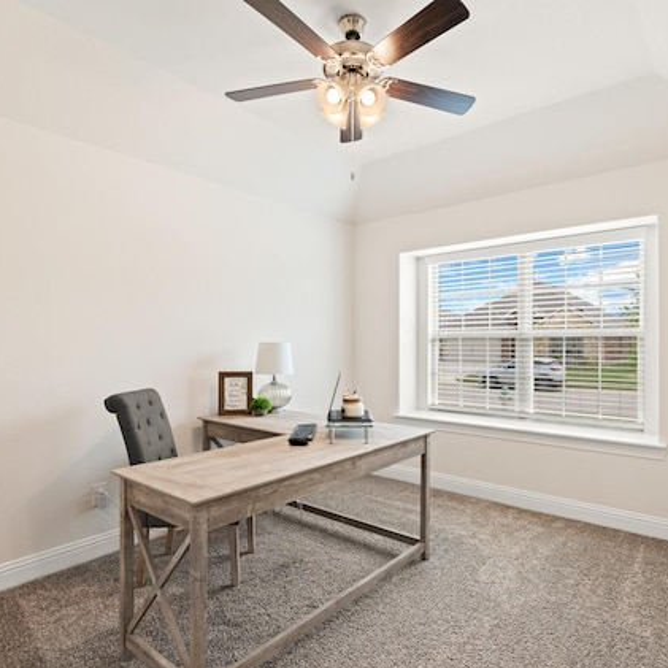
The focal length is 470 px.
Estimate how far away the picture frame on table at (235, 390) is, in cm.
349.6
